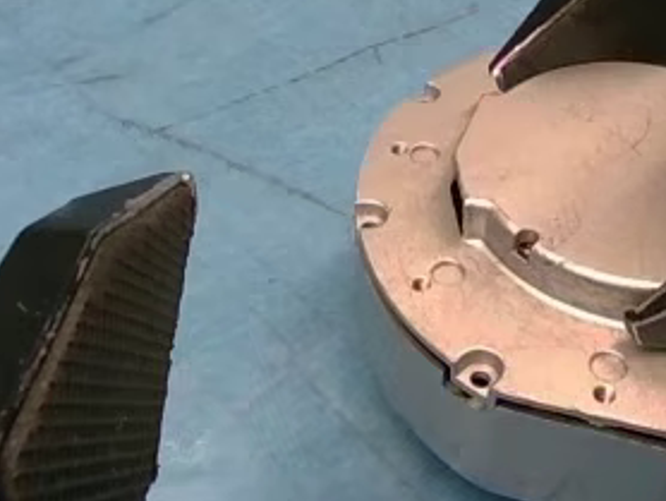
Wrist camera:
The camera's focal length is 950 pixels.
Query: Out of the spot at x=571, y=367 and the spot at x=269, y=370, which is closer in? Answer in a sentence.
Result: The spot at x=571, y=367 sits closer.
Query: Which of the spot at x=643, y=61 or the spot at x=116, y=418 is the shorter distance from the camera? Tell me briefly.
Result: The spot at x=116, y=418.
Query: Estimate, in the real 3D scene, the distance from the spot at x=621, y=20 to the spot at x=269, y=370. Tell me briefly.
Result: Straight line: 8.9 centimetres.
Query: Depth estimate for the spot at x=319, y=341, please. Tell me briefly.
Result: Somewhere near 18.2 centimetres.
